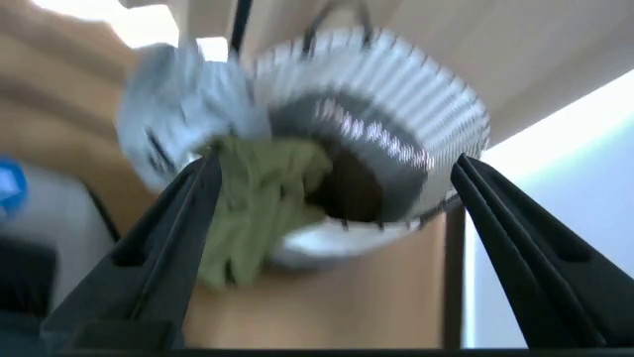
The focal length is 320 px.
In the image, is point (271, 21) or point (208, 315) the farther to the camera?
point (271, 21)

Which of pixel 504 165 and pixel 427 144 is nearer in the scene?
pixel 427 144

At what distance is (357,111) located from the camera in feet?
2.59

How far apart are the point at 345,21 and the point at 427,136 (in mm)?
373

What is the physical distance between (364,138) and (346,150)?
5.3 centimetres

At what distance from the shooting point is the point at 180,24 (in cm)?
88.9

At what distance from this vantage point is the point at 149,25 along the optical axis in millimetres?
866

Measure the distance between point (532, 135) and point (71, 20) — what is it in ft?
4.00

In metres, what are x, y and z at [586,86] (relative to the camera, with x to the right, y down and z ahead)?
(0.605, -0.205, 0.707)

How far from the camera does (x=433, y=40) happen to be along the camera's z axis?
811 mm

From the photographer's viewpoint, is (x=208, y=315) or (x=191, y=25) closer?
(x=208, y=315)

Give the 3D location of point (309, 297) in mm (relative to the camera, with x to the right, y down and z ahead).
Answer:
(-14, 275, 748)

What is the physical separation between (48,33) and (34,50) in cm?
5.7

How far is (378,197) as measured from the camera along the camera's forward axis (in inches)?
31.45

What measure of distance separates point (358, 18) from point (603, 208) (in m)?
0.69

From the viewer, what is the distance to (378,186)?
0.80m

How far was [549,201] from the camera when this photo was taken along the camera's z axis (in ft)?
2.50

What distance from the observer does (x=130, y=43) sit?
2.726 feet

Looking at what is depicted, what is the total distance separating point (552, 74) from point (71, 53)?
3.725 ft

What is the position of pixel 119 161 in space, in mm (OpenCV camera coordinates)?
(-447, -41, 725)

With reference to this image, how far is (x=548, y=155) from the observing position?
0.80m
